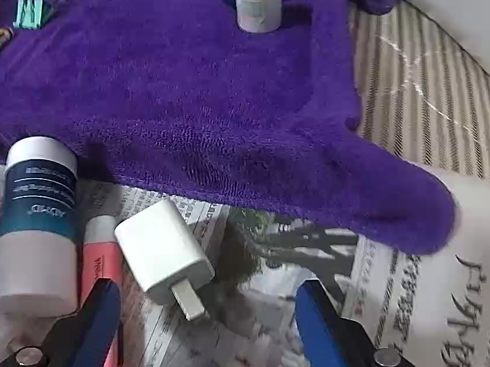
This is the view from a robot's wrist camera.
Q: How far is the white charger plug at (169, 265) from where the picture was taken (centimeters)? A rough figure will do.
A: 12 cm.
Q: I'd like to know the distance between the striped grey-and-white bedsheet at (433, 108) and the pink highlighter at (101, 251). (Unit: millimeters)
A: 186 mm.
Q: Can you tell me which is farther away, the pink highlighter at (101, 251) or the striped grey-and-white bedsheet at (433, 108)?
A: The striped grey-and-white bedsheet.
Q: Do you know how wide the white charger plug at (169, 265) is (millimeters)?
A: 25 mm.
